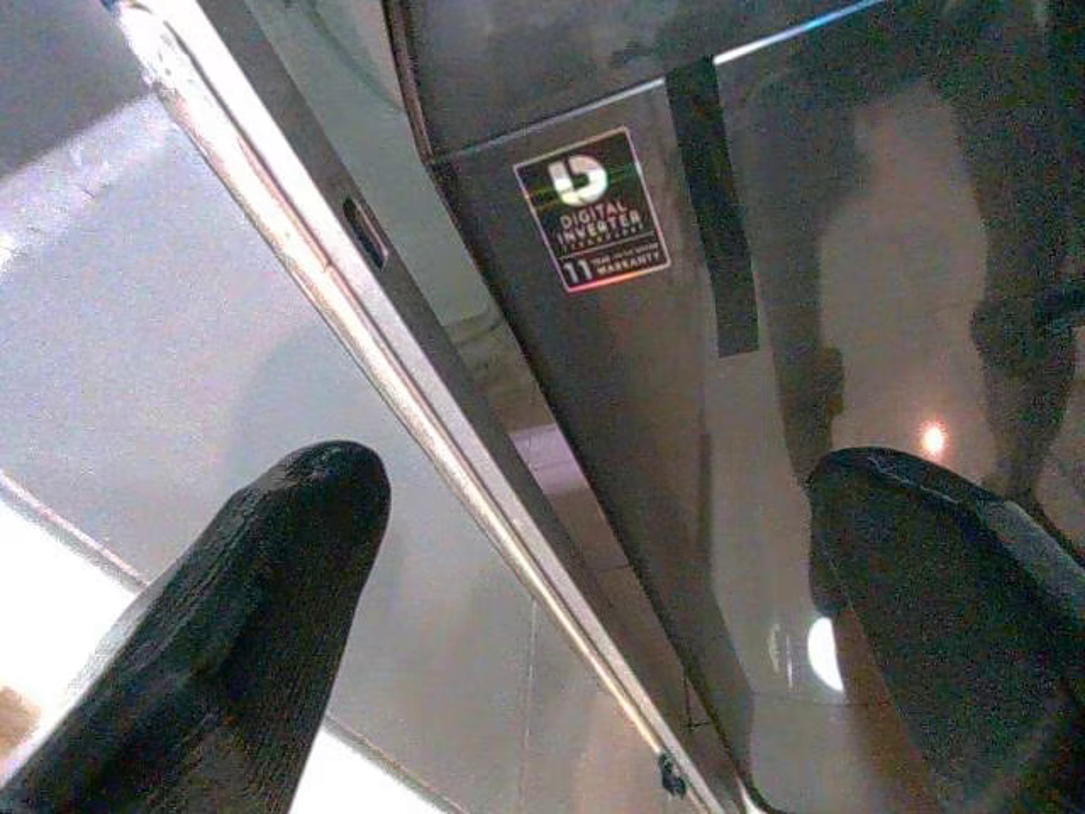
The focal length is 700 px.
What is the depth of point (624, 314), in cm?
31.8
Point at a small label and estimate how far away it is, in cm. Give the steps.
Pixel: (585, 194)
Edge pixels: (569, 146), (616, 280)
Apparent span = √((616 - 569)² + (280 - 146)²) = 142 px
True span ≈ 6.2 cm
Depth = focal length · true span / apparent span = 700 · 6.2 / 142 = 30.6 cm
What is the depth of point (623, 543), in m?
0.45
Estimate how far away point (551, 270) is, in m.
0.31
